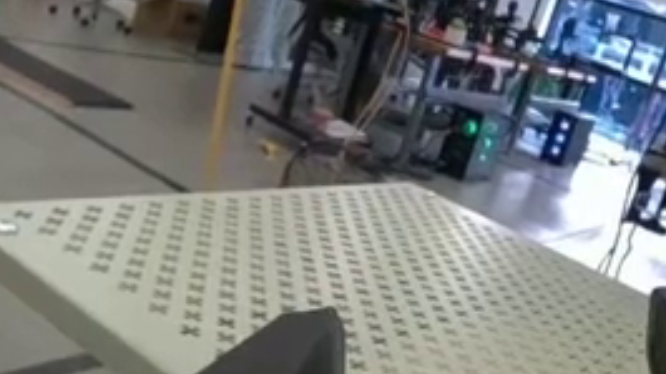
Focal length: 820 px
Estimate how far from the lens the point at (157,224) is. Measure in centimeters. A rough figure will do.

That's 34 cm.

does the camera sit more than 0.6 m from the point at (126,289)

no

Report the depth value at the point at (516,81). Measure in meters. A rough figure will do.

Around 4.85 m.

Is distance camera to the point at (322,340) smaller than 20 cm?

yes

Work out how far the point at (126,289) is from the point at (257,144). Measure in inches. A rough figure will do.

Roughly 161 in in a straight line.

